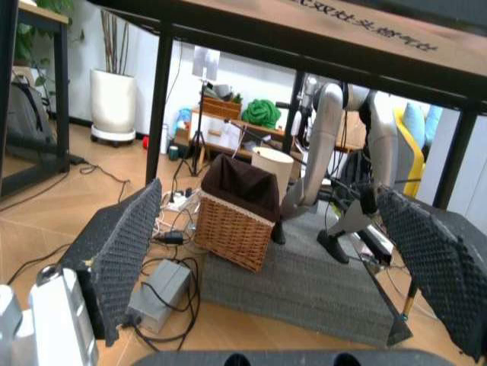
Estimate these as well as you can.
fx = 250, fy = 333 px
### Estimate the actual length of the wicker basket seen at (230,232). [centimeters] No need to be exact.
28

